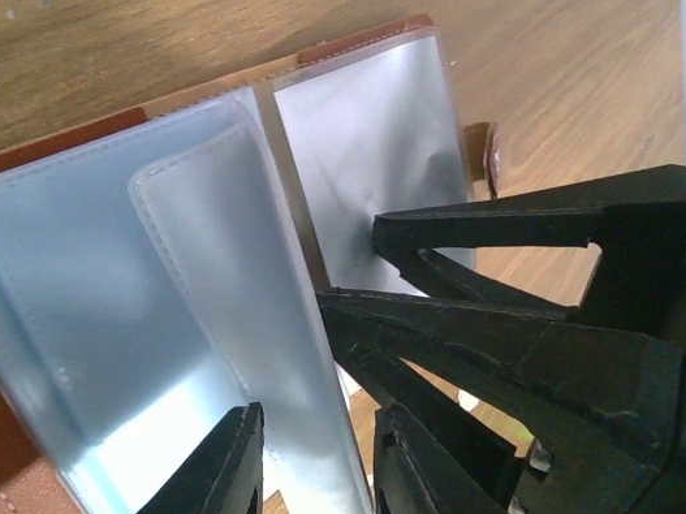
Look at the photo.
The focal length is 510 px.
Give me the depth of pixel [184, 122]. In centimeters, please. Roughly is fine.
10 cm
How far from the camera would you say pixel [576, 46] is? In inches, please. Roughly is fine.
10 in
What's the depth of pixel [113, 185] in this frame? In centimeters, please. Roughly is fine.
9 cm
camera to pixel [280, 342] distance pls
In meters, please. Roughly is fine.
0.11 m
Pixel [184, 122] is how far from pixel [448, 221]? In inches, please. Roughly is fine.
3 in
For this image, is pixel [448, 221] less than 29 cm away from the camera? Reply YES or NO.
YES
